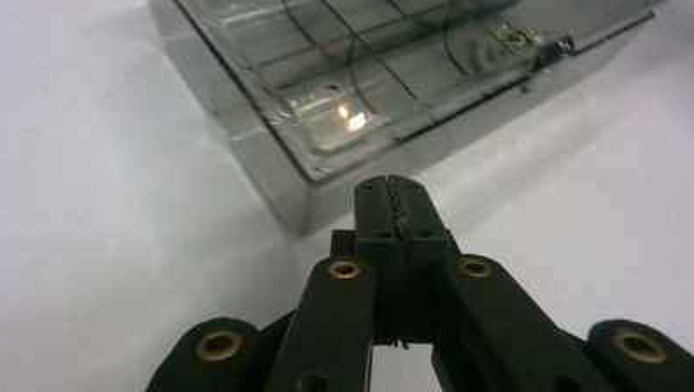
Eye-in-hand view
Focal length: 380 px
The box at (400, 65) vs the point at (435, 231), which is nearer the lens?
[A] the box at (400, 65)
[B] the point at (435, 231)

B

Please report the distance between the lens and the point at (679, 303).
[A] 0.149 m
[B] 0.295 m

A

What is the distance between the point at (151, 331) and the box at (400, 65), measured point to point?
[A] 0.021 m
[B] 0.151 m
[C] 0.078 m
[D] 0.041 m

B

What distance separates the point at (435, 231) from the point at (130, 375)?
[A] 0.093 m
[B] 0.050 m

A

